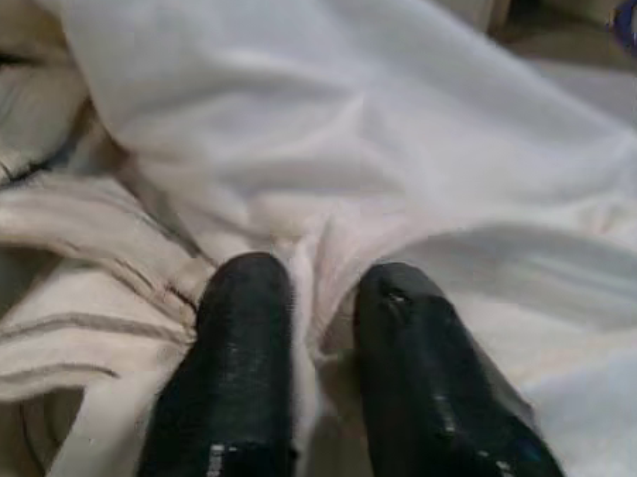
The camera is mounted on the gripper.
[request] Estimate the distance from the camera to the white garment @ (x=311, y=107). [cm]
[reply] About 15.3 cm from the camera.
[request] Does the spot at pixel (x=236, y=198) lie farther from the camera than the spot at pixel (x=475, y=105)? True or false?
[reply] False
[request] What's the 3D distance the spot at pixel (x=222, y=282) to the white garment @ (x=311, y=107), in cm?
[reply] 8.4 cm or so.
